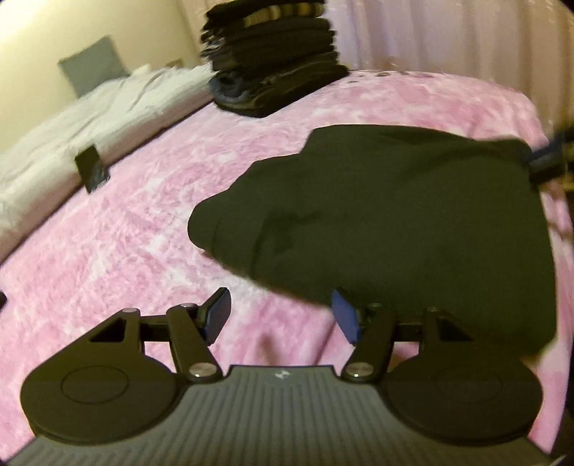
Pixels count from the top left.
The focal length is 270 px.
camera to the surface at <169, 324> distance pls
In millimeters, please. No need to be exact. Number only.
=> 84
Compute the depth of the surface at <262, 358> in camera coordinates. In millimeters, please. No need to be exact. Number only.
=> 169
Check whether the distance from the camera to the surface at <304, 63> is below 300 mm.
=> no
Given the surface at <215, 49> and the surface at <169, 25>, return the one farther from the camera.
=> surface at <169, 25>
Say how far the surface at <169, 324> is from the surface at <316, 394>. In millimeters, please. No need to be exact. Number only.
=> 57
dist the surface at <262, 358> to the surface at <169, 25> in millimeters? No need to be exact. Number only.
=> 2323
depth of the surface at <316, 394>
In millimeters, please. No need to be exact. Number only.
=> 53
